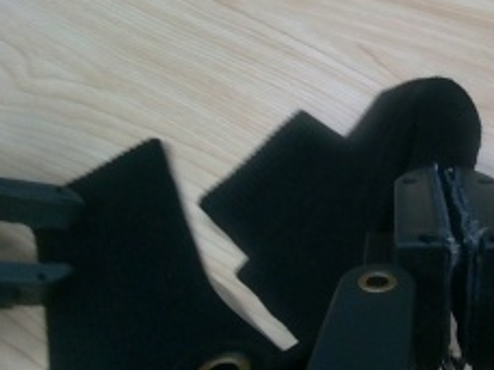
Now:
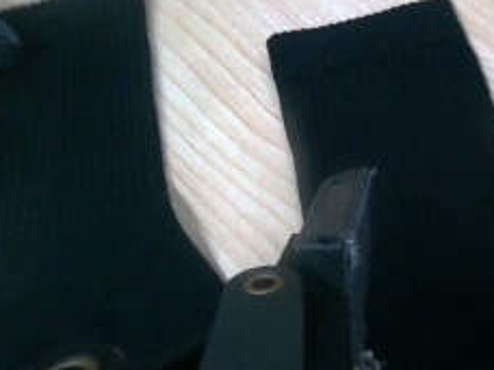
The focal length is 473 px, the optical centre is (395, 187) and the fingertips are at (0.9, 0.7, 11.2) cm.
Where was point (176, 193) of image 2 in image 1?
[217, 283]
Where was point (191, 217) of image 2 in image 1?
[233, 299]
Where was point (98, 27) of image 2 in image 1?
[136, 179]
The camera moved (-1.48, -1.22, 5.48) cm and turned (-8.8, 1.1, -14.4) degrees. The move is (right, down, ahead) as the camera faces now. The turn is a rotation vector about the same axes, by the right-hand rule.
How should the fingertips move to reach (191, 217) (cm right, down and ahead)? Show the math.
In image 1: (233, 299)
Lens distortion: small
With the camera's turn undone = (233, 299) rotated by (8.8, -1.1, 14.4) degrees = (212, 182)
Disparity in y = 182 - 217 = -35 px
Pixels from centre = 182 - 187 = -5 px
Depth = (focal length * move down - pixels from centre * move ahead) / disparity = (473 * (-1.22) - (-5) * 5.48) / (-35) = (-577.06 - (-27.4)) / (-35) = -549.66 / (-35) = 15.7 cm
Right of the camera = (x - centre x) * depth / focal length = (191 - 395) * 15.7 / 473 = -6.8 cm
Down from the camera = (y - centre y) * depth / focal length = (217 - 187) * 15.7 / 473 = 1.0 cm
From the fingertips = (right, down, depth) - fingertips = (-6.8, 1.0, 15.7) - (0.9, 0.7, 11.2) = (-7.7, 0.3, 4.5) cm
Would the fingertips close on that exact spot? no
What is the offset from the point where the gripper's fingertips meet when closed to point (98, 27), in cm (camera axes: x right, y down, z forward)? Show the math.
In image 1: (136, 179)
Lens distortion: small
With the camera's turn undone = (136, 179) rotated by (8.8, -1.1, 14.4) degrees = (137, 38)
Disparity in x = 137 - 98 = 39 px
Pixels from centre = 137 - 395 = -258 px
Depth = (focal length * move right - pixels from centre * move ahead) / disparity = (473 * (-1.48) - (-258) * 5.48) / 39 = (-700.04 - (-1413.84)) / 39 = 713.8 / 39 = 18.3 cm
Right of the camera: about -11.7 cm
Down from the camera: about -6.3 cm
From the fingertips = (right, down, depth) - fingertips = (-11.7, -6.3, 18.3) - (0.9, 0.7, 11.2) = (-12.6, -7.0, 7.1) cm
Would the fingertips close on that exact spot? no
